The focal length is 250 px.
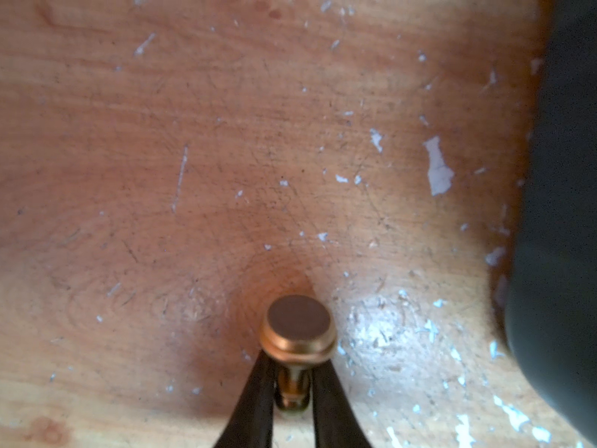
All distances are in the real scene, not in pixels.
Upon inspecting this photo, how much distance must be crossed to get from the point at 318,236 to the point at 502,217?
0.07m

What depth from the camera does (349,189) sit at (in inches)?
3.59

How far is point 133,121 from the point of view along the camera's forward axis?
8.2 centimetres

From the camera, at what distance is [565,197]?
75mm

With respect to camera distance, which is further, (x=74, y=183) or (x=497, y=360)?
(x=497, y=360)

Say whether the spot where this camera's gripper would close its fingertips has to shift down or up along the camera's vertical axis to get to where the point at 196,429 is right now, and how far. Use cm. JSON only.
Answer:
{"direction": "down", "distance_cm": 2.7}

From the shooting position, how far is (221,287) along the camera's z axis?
9.2 cm

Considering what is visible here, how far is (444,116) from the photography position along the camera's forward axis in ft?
0.30

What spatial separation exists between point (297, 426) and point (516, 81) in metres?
0.14

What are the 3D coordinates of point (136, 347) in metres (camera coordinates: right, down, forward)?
(-0.061, 0.043, 0.092)

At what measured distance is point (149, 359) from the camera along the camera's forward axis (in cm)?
9.3

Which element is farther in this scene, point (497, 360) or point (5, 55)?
point (497, 360)

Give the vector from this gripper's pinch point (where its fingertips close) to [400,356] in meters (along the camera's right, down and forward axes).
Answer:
(0.044, 0.000, 0.004)

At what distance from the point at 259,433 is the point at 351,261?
5.6 cm

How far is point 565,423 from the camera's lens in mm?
110

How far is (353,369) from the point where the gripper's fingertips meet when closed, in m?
0.03

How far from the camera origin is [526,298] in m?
0.09

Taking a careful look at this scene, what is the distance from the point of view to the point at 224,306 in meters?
0.09

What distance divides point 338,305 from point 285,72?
0.08 meters

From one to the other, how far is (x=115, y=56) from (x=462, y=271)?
0.466 feet

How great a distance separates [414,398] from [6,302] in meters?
0.16

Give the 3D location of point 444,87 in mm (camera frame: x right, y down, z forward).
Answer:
(51, -45, 89)

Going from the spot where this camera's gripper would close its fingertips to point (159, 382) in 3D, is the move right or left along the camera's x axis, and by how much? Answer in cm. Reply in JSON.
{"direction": "left", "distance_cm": 4.9}

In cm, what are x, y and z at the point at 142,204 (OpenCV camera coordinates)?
(-5.5, -0.6, 8.6)
